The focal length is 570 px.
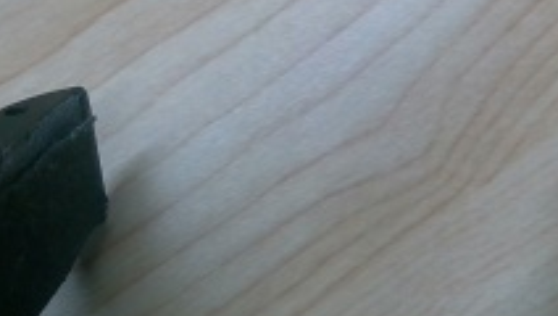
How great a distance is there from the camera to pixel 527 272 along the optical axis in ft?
0.302

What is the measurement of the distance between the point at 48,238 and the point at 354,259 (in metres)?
0.047

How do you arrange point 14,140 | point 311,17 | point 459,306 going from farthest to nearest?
point 311,17, point 459,306, point 14,140

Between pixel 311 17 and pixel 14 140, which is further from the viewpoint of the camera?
pixel 311 17

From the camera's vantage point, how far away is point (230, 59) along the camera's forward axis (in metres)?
0.111

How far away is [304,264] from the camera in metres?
0.097

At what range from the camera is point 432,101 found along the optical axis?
0.342 feet

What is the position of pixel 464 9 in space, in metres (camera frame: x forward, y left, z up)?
(0.110, -0.037, 0.030)

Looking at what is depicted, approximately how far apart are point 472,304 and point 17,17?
0.103 m

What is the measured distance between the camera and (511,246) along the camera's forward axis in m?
0.094

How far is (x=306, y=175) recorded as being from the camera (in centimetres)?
10.2

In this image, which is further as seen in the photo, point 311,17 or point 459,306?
point 311,17

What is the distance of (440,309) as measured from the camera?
92mm

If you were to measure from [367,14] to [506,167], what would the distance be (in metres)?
0.040

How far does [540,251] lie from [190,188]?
61 mm

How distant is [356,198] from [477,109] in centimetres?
2.8

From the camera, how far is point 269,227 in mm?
99

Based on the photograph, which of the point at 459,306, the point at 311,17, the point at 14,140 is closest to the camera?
the point at 14,140

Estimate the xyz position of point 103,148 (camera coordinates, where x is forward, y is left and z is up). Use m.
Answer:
(0.107, 0.031, 0.002)

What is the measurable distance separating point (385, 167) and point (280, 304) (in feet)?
0.097

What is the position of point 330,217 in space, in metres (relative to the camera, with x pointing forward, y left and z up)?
(0.099, -0.009, -0.010)

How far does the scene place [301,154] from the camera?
0.339ft

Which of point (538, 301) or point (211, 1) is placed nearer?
point (538, 301)
